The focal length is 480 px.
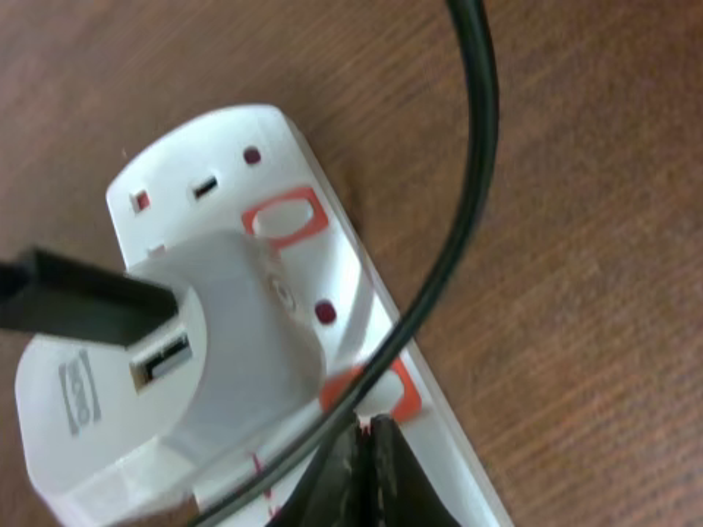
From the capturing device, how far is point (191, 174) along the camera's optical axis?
0.148 metres

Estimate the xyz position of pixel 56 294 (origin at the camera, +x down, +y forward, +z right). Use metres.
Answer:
(0.005, 0.075, -0.045)

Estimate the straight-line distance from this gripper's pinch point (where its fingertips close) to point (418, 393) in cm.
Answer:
2.3

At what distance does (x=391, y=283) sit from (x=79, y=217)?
14.1cm

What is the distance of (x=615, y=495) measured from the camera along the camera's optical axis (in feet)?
0.360

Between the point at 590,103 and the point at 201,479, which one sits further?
the point at 590,103

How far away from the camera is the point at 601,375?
117mm

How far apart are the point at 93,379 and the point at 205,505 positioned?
0.144ft

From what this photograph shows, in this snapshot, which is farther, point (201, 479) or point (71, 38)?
point (71, 38)

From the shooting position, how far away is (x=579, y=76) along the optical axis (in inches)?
5.48

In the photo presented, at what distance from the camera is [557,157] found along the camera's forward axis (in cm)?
13.5

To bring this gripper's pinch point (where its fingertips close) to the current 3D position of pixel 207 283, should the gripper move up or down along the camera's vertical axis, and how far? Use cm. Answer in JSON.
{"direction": "up", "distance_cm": 3.1}

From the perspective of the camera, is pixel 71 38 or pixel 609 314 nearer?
pixel 609 314

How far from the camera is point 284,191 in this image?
139mm

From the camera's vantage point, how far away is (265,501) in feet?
0.374

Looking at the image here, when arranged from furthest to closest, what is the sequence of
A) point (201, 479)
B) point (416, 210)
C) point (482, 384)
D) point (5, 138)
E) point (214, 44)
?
1. point (5, 138)
2. point (214, 44)
3. point (416, 210)
4. point (482, 384)
5. point (201, 479)

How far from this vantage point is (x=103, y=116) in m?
0.215

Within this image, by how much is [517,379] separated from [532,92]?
3.39 inches

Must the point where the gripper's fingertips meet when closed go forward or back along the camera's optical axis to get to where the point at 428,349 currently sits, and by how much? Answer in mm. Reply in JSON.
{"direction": "forward", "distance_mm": 40}

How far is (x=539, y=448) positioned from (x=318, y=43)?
0.156m

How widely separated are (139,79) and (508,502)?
8.47 inches

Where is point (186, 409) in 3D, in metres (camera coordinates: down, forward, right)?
(0.027, 0.090, -0.031)

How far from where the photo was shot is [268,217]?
136 mm

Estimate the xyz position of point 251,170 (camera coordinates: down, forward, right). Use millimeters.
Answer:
(-28, 144, -30)

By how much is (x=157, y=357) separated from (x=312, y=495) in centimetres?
5.1

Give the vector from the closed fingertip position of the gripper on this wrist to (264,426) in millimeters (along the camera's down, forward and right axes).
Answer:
(-1, 4, -22)

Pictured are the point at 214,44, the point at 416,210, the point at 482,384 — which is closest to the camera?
the point at 482,384
